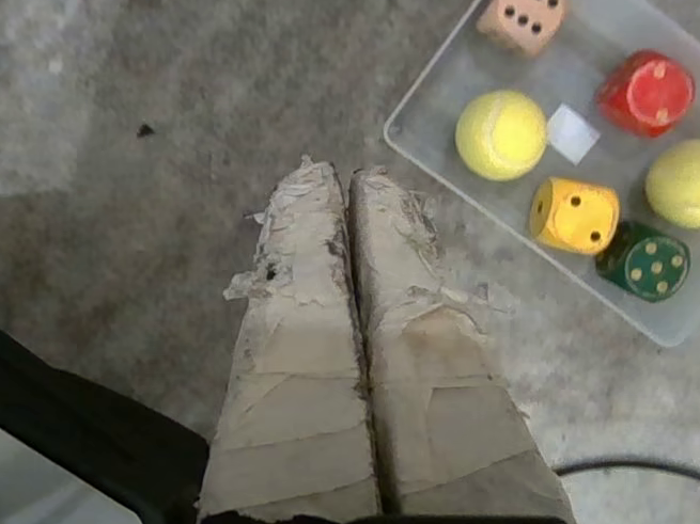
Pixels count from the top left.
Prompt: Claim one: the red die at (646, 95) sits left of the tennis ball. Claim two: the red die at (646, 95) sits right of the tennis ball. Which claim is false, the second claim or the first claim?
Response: the first claim

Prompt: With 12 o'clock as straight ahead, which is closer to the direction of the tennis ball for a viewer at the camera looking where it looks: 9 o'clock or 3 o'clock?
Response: 3 o'clock

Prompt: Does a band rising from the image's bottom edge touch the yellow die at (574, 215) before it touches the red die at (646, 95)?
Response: yes

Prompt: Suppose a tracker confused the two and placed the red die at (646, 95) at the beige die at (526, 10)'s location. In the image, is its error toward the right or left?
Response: left

